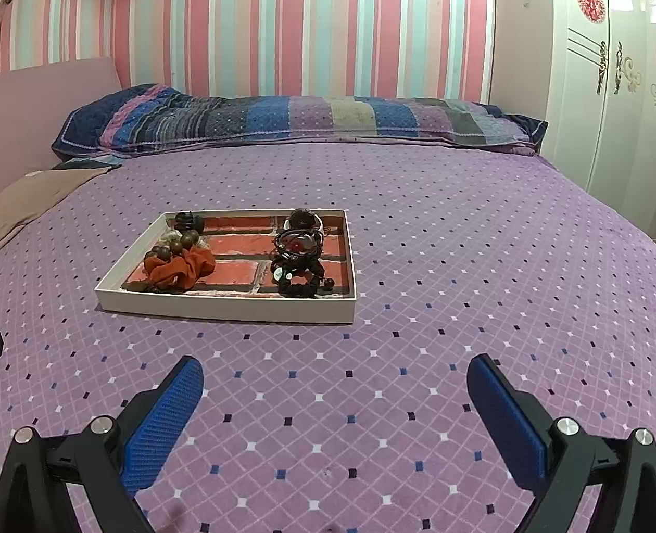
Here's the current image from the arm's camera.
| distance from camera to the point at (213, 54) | 144.5 cm |
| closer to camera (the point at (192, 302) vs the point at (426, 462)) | the point at (426, 462) |
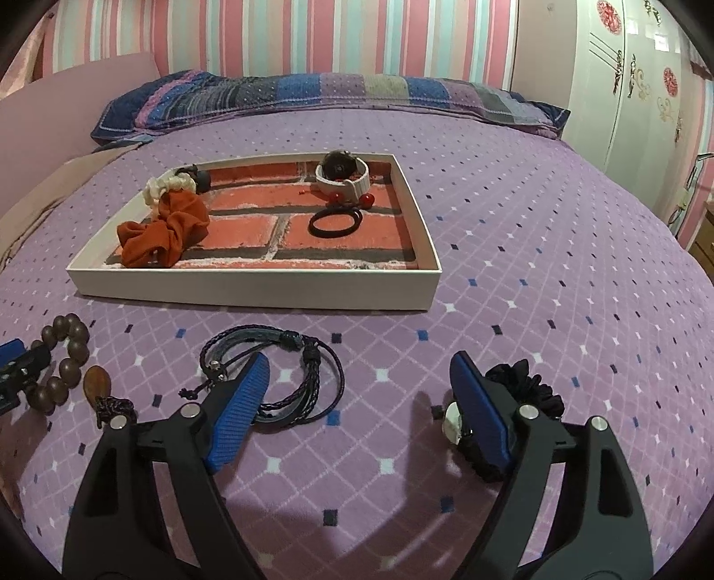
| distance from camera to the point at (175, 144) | 57.7 cm |
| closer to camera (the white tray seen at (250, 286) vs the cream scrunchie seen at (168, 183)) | the white tray |
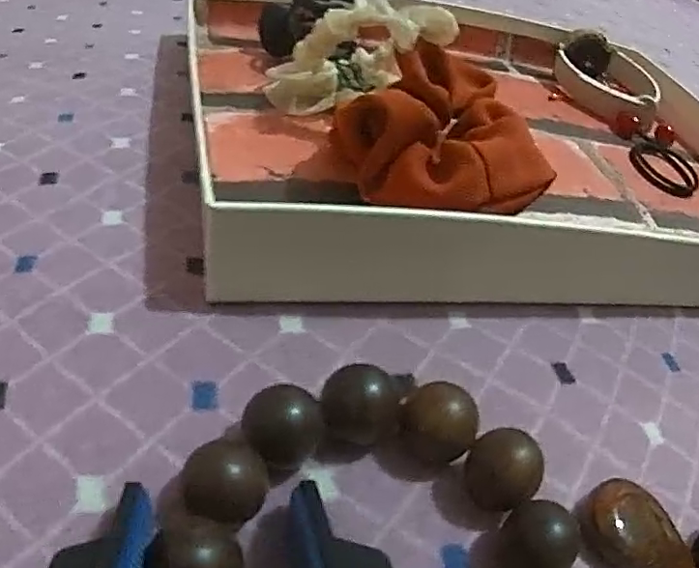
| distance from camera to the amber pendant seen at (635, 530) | 12.9 cm |
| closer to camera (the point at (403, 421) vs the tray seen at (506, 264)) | the point at (403, 421) |
